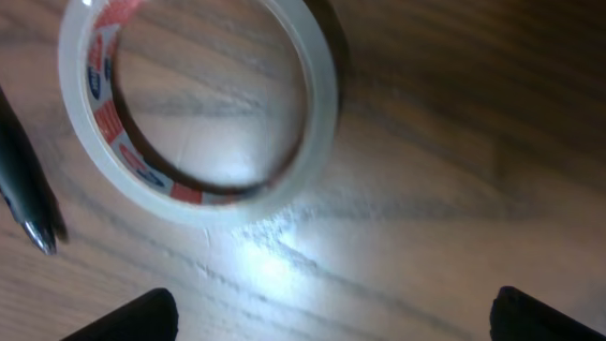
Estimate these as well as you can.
If the image were rotated by four quarter turns, would the tape roll at (95, 17) sit on the left or right? left
Taking leftward in the camera view as positive, is the sideways position of the tape roll at (95, 17) minus that of the gripper positive or negative? positive
